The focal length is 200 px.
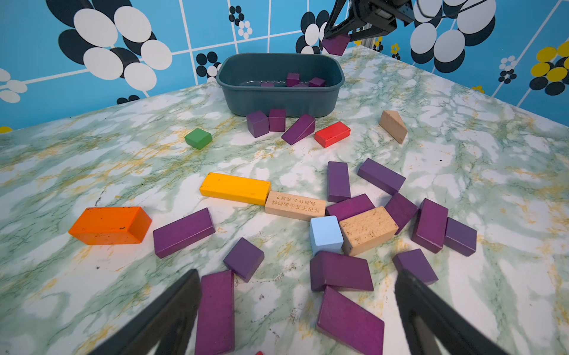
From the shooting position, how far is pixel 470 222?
257 mm

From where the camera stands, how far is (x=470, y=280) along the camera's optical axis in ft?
0.693

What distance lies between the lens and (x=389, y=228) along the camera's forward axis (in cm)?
21.8

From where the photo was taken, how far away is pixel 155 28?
0.400 m

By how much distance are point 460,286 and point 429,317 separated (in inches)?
7.67

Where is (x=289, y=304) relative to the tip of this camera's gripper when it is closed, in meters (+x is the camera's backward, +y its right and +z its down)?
(-0.098, -0.004, 0.075)

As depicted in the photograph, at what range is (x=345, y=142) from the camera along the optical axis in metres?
0.361

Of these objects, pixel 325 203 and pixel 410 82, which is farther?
pixel 410 82

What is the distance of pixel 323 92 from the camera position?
35.9 centimetres

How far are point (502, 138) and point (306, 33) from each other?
0.542 m

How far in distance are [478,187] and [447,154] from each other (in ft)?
0.222

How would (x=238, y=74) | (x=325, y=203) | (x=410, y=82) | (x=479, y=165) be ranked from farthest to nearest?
(x=410, y=82) → (x=238, y=74) → (x=479, y=165) → (x=325, y=203)

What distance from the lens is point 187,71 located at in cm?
47.5

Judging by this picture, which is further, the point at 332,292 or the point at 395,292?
the point at 332,292

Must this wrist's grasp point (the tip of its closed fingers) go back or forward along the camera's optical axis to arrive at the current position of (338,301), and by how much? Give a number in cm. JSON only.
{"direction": "forward", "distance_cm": 8.3}

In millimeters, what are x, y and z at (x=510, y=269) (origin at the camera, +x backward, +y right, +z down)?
(-219, 238, 107)

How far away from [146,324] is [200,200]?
8.70 inches

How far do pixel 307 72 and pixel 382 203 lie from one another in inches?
13.65

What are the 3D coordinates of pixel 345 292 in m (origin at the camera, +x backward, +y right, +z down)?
(-0.201, 0.051, 0.119)

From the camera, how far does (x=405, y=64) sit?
0.620 meters

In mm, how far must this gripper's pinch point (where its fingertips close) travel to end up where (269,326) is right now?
124

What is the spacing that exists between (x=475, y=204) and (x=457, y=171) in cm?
6.1

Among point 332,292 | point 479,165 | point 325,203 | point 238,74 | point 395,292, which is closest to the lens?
point 395,292

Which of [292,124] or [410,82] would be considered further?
[410,82]

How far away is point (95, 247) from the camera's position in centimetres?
22.4

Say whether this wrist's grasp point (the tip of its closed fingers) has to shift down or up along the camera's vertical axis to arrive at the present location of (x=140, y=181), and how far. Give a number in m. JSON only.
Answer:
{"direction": "up", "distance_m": 0.030}

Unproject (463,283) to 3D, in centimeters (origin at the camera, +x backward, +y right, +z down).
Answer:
(-20.9, 17.7, 11.6)
